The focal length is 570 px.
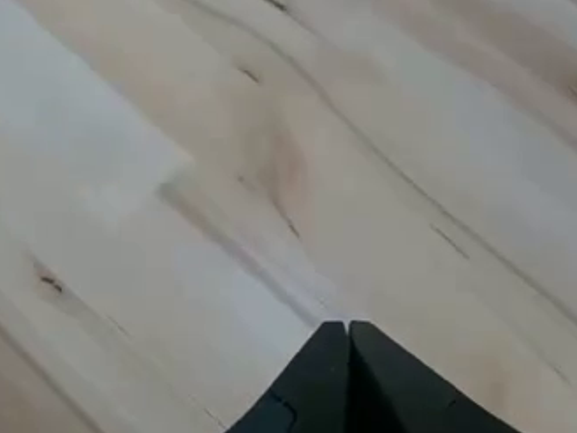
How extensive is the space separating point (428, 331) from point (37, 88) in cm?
18.8

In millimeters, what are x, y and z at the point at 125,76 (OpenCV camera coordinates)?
(-69, -59, 246)

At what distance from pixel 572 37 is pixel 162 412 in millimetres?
237

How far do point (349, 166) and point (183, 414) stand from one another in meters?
0.12

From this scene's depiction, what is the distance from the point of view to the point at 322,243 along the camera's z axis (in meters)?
0.22

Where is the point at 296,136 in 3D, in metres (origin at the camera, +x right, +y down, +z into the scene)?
(0.003, -0.033, 0.237)

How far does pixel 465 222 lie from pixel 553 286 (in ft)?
0.13

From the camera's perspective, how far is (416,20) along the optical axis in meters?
0.26

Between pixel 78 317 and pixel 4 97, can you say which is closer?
pixel 78 317

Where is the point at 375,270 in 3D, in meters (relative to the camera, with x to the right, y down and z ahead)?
(0.033, 0.021, 0.216)

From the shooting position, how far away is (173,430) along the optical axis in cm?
19.4

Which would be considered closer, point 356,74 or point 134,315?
point 134,315

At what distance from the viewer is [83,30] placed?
0.836 feet

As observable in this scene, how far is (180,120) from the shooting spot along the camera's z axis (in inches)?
9.41

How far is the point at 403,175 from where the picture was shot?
232 millimetres

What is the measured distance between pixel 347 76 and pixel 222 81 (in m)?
0.05

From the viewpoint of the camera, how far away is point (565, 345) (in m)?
0.21

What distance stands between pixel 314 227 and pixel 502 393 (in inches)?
3.63

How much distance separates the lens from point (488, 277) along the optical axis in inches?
8.54

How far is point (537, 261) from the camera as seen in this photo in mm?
220

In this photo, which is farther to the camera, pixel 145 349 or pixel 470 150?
pixel 470 150
